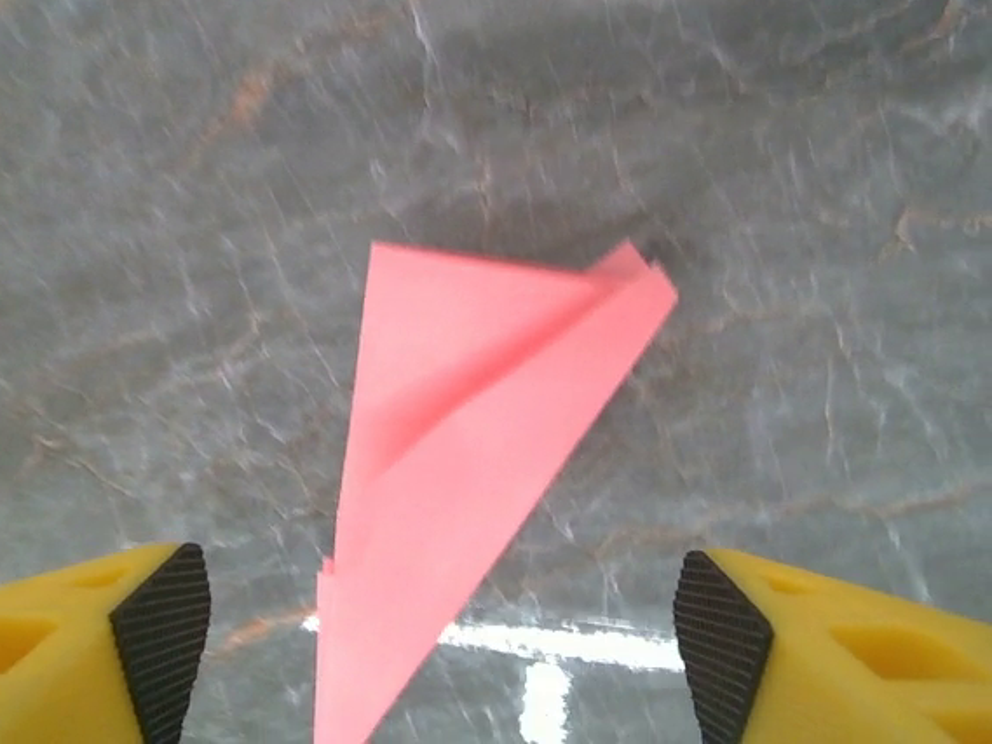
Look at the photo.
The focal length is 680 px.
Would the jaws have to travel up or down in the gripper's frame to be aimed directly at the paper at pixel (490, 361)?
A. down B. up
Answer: A
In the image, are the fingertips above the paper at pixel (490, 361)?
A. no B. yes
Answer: A
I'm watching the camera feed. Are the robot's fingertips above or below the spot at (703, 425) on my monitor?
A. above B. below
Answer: B
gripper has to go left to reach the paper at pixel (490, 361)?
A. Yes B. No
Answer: B
